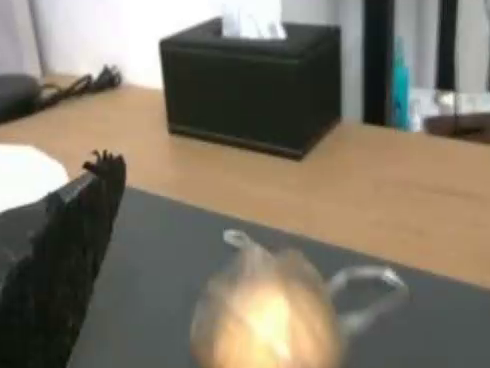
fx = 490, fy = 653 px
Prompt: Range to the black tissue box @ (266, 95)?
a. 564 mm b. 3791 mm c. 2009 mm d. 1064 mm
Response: a

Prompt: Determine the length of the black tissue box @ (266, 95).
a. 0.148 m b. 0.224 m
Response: b

